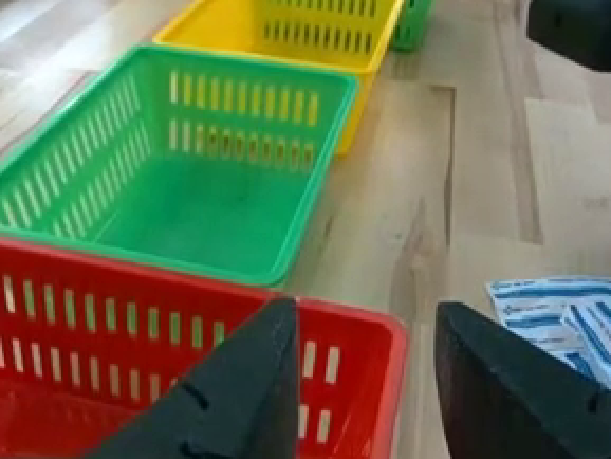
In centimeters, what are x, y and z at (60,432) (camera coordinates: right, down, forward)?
(-9.0, 7.4, 25.2)

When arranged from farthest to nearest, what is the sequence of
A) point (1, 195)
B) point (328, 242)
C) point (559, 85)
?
point (559, 85), point (328, 242), point (1, 195)

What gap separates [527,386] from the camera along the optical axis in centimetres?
7.7

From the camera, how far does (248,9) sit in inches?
19.05

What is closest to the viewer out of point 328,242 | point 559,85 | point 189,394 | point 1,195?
point 189,394

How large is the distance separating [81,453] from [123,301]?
6.2cm

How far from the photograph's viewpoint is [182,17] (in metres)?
0.398

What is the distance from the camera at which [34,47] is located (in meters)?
0.510

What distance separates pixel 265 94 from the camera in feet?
1.179

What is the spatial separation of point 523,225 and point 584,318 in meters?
0.082

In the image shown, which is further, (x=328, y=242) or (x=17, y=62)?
(x=17, y=62)

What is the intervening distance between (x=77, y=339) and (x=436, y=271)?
0.563 ft

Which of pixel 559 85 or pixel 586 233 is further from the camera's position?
pixel 559 85

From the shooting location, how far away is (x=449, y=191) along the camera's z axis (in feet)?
1.269

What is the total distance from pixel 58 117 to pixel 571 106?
0.343 m

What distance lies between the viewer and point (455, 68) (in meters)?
0.501

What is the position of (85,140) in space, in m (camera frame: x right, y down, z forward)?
(-0.104, -0.042, 0.322)

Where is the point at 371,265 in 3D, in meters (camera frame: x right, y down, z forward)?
(0.032, 0.017, 0.337)

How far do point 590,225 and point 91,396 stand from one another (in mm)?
268

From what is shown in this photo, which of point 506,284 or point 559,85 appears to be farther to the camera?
point 559,85

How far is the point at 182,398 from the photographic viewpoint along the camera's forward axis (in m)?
0.073

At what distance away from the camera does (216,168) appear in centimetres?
38.5
